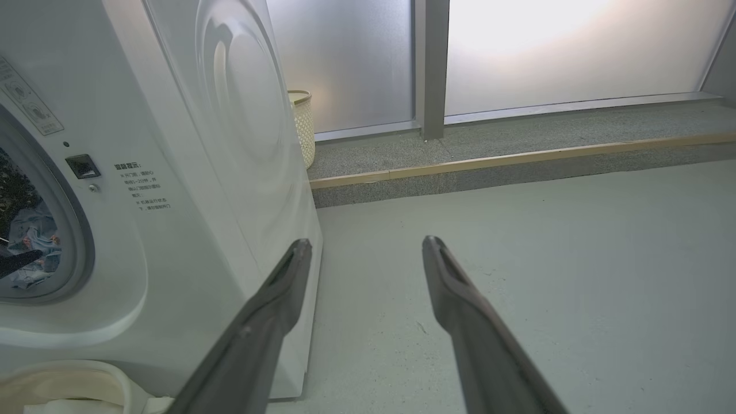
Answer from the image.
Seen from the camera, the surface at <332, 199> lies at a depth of 105.7 cm.
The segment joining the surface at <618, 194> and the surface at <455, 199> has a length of 55.7 cm.
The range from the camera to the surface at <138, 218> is 26.5 cm.
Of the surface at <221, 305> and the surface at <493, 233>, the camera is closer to the surface at <221, 305>.
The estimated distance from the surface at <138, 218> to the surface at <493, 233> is 84.3 cm.
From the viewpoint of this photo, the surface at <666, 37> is 107.7 cm away.
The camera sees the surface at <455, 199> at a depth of 102.5 cm.
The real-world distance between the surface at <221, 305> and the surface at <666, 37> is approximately 179.2 cm.
